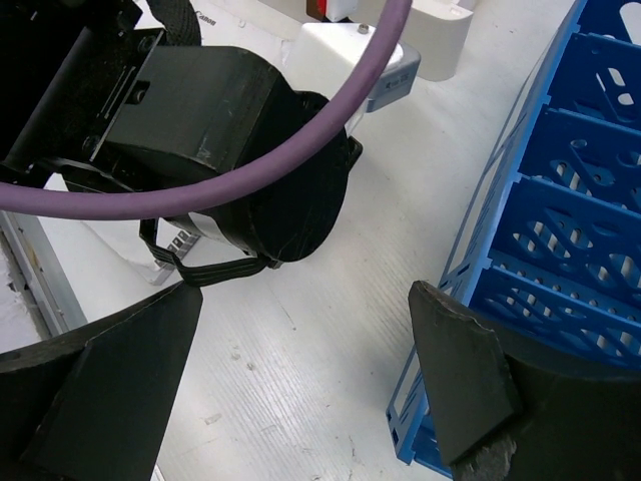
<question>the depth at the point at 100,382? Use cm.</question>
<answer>It's roughly 8.3 cm from the lens.</answer>
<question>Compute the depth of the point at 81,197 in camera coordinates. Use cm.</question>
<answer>That's 9.4 cm.</answer>
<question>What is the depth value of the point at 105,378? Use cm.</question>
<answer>8.5 cm or so.</answer>
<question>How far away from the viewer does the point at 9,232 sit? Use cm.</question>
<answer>Its depth is about 39.1 cm.</answer>
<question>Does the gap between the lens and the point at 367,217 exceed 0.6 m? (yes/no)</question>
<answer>no</answer>
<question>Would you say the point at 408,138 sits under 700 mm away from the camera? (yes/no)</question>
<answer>yes</answer>
